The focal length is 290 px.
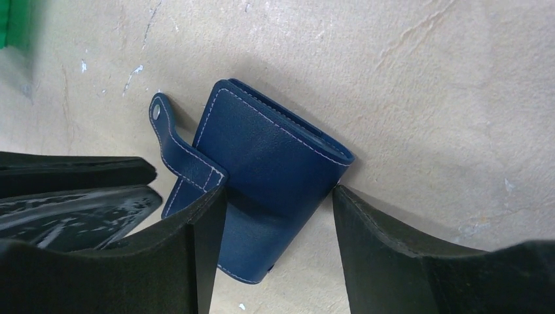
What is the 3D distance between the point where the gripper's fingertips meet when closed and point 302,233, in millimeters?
37

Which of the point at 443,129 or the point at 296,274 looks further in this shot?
the point at 296,274

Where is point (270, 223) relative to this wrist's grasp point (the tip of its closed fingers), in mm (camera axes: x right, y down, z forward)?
(-5, 17, 0)

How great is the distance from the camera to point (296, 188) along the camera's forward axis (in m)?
0.139

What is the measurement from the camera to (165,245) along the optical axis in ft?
0.240

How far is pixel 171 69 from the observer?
170 mm

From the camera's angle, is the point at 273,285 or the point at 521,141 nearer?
the point at 521,141

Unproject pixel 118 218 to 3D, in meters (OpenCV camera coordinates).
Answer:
(-0.070, 0.024, 0.120)

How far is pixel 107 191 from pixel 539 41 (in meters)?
0.172

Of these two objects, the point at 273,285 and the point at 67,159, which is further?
the point at 273,285

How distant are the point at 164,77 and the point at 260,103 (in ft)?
0.260

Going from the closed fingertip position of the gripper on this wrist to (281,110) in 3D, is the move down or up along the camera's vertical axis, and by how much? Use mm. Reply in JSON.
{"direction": "up", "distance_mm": 42}

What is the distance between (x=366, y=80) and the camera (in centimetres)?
12.9

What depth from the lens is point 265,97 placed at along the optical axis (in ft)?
0.486

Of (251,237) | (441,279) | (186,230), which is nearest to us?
(441,279)

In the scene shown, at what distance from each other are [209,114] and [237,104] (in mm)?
17

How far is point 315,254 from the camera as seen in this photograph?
6.80 inches

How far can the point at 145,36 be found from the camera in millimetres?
170

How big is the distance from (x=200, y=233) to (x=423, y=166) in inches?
4.00

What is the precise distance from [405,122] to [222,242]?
0.376 ft

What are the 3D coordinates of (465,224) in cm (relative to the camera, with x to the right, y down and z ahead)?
(8.5, 2.9, 13.1)

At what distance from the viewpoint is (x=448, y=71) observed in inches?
4.51

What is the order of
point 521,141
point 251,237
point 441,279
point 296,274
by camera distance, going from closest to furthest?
point 441,279, point 521,141, point 251,237, point 296,274

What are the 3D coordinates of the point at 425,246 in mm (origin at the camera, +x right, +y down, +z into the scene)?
(35, 21, 70)

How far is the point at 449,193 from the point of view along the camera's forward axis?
13.0cm

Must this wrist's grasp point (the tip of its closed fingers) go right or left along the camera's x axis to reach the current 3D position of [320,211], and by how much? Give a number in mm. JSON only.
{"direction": "right", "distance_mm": 23}

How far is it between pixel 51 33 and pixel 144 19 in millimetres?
94
